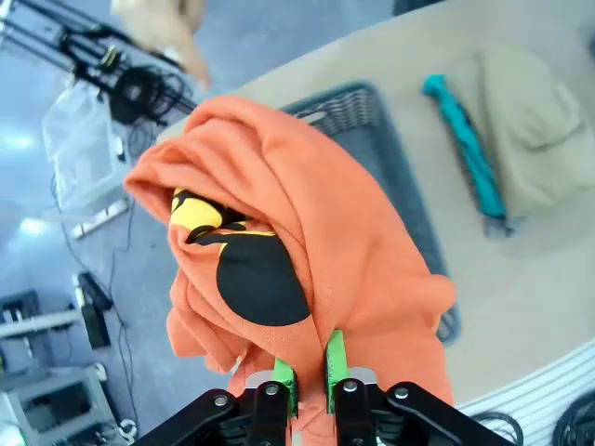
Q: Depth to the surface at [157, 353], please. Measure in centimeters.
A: Around 157.2 centimeters.
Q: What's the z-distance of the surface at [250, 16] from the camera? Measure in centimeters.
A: Depth: 142.7 centimeters.
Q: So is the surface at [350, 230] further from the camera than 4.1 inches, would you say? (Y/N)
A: Y
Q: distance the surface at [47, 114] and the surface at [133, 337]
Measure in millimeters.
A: Somewhere around 1556 millimeters.
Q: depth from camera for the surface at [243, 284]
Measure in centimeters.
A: Looks like 12.1 centimeters.
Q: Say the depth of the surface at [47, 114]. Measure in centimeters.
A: Close to 165.4 centimeters.
